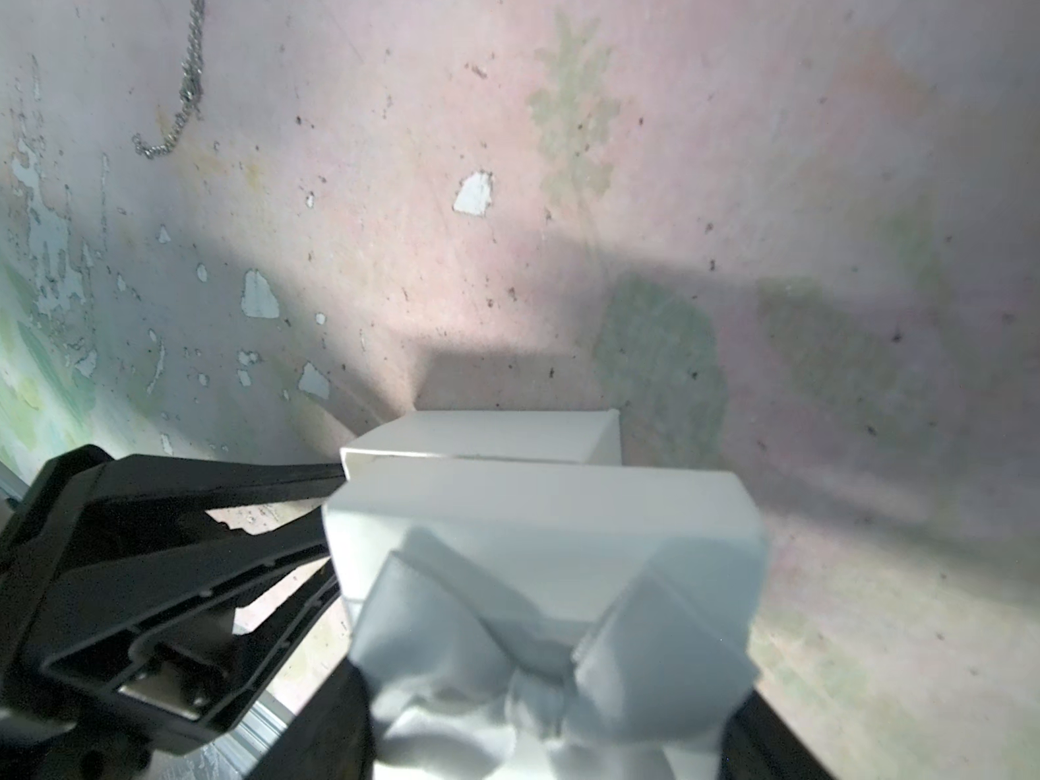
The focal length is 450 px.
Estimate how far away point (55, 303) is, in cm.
23.8
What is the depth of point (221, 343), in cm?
18.7
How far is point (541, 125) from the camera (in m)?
0.106
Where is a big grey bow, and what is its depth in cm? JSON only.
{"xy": [655, 687], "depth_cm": 6.1}
